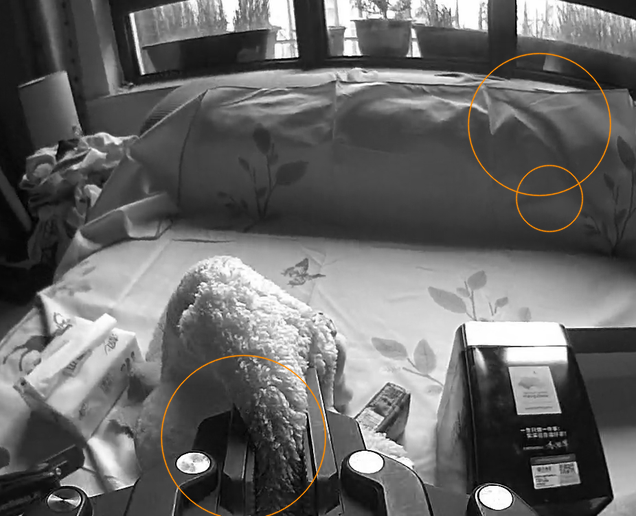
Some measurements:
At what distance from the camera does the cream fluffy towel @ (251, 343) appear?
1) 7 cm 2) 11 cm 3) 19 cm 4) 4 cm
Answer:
2) 11 cm
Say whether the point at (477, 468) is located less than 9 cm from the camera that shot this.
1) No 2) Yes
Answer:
1) No
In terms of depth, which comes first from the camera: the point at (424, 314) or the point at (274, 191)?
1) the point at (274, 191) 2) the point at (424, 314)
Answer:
2) the point at (424, 314)
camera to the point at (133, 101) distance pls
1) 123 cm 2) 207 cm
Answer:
1) 123 cm
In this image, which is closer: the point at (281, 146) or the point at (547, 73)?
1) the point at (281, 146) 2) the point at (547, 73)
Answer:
1) the point at (281, 146)
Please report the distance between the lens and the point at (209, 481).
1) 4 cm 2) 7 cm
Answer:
2) 7 cm
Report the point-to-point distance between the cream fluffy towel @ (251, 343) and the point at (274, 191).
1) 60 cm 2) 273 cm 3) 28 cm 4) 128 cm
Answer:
1) 60 cm
